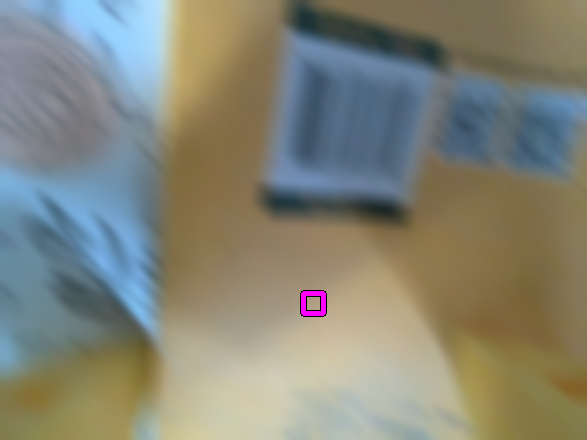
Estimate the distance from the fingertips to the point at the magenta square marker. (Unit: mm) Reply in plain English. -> Around 16 millimetres, I'd say.
